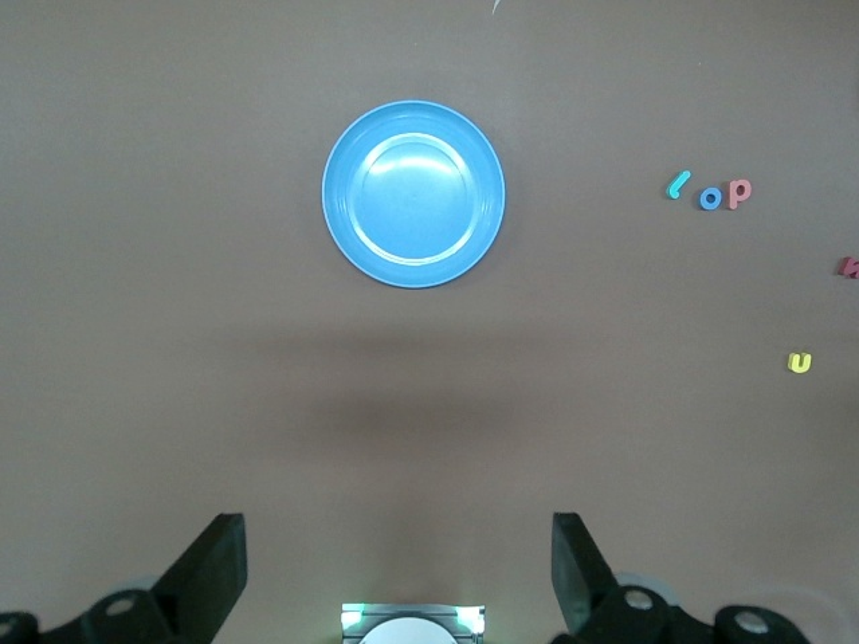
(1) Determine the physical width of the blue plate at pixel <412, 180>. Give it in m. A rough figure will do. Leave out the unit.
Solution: 0.20
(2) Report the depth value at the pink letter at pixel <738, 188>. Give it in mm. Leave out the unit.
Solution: 596
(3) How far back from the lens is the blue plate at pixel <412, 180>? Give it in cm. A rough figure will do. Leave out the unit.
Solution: 57
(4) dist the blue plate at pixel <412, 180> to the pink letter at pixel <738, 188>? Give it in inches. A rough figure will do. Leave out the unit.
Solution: 15
